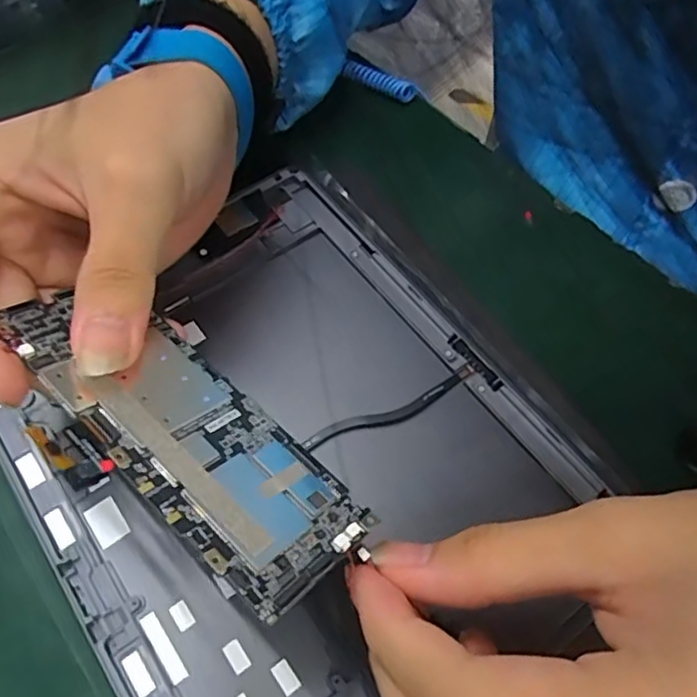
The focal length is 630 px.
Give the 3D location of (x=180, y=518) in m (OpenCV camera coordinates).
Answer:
(-0.042, 0.043, 0.158)

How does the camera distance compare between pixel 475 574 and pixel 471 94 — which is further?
pixel 471 94

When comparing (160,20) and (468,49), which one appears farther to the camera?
(468,49)

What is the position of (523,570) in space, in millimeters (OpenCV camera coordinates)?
(44, 55, 158)

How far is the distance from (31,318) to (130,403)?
4.6cm

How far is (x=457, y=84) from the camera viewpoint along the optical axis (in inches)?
26.84

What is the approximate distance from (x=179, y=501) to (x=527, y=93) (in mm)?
289

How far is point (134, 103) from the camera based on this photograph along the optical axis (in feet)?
0.692

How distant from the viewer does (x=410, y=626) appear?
5.88 inches

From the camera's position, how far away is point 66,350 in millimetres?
186

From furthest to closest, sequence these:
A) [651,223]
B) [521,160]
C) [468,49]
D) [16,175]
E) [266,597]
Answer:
1. [468,49]
2. [521,160]
3. [651,223]
4. [16,175]
5. [266,597]

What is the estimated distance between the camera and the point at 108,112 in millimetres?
204

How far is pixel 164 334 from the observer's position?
203mm

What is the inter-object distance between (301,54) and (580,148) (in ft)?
0.520

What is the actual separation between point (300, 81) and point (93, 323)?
0.628 feet

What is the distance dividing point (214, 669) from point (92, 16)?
0.375 m

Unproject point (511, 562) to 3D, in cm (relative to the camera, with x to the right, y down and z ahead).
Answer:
(4.1, 5.4, 16.0)

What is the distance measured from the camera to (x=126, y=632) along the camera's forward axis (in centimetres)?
19.9

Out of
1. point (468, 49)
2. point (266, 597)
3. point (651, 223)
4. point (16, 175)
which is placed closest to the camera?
point (266, 597)

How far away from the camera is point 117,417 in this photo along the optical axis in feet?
0.567

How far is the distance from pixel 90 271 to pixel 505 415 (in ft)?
0.507

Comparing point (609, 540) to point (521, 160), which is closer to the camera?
point (609, 540)

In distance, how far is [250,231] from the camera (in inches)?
10.93
